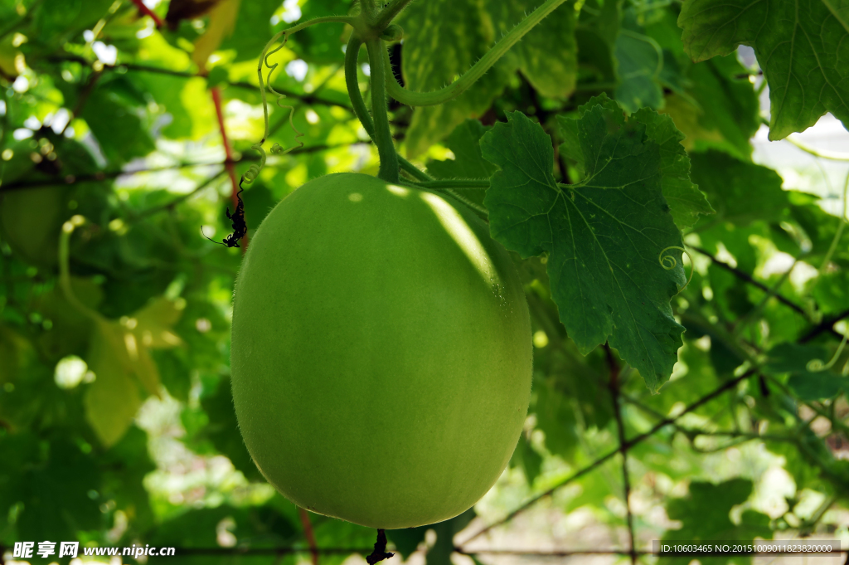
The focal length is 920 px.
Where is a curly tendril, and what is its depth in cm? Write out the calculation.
Location: (280, 96)
Edges: (249, 182), (303, 23)
Size in the image = √((303 - 249)² + (182 - 23)²) = 168 px
Physical size ≈ 10.8 cm
Distance from the camera = focal length × physical size / size in the image = 920 × 10.8 / 168 = 59.1 cm
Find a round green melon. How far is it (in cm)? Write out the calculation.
Location: (380, 352)
Edges: (349, 173), (408, 525)
Size in the image = √((408 - 349)² + (525 - 173)²) = 357 px
Physical size ≈ 20.2 cm
Distance from the camera = focal length × physical size / size in the image = 920 × 20.2 / 357 = 52.1 cm
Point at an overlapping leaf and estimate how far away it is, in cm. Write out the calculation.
Location: (594, 233)
Edges: (520, 113), (667, 378)
Size in the image = √((667 - 520)² + (378 - 113)²) = 303 px
Physical size ≈ 17.8 cm
Distance from the camera = focal length × physical size / size in the image = 920 × 17.8 / 303 = 54.0 cm
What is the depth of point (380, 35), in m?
0.55
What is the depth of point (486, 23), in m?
0.83
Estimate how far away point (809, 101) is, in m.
0.59
